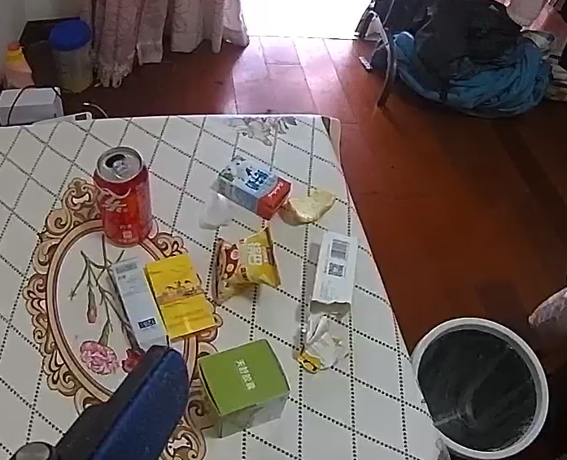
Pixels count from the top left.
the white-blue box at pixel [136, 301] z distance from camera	51.9 cm
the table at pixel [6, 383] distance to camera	46.9 cm
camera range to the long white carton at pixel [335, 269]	61.6 cm
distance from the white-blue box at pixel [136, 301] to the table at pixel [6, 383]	18.3 cm
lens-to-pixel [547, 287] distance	119.3 cm
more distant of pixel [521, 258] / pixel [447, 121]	pixel [447, 121]
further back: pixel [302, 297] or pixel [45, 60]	pixel [45, 60]
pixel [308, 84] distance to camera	157.1 cm
